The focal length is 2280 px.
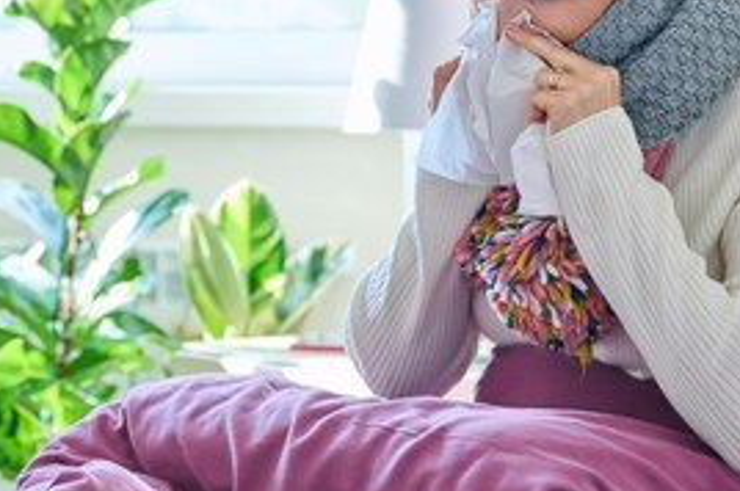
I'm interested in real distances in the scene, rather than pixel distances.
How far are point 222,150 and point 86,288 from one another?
50cm

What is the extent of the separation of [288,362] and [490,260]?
3.63 ft

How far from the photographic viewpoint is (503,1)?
6.18 feet

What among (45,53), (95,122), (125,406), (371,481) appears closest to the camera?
(371,481)

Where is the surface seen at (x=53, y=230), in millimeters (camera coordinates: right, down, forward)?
(-474, -23, 3454)

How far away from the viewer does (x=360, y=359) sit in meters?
2.10

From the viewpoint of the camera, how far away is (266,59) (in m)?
4.02

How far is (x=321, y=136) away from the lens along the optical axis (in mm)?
3823

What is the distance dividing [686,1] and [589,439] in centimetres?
41

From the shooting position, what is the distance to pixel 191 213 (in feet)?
11.4

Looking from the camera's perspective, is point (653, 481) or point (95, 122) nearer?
point (653, 481)

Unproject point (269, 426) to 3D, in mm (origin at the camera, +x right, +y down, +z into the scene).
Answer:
(-75, 135, 1719)

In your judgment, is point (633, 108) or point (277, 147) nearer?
point (633, 108)

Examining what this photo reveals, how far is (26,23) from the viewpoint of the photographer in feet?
13.5

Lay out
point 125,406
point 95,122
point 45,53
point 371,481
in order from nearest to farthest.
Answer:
point 371,481 → point 125,406 → point 95,122 → point 45,53

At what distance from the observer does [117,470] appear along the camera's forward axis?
168 cm

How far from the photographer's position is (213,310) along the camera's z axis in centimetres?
344

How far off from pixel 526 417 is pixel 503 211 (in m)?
0.35

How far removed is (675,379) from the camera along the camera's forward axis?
1.69 metres

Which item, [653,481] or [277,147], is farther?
[277,147]

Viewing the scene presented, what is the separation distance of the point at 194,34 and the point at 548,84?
7.60 ft

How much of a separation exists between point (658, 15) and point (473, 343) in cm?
42

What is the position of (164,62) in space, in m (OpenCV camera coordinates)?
(-0.37, -0.33, 4.08)
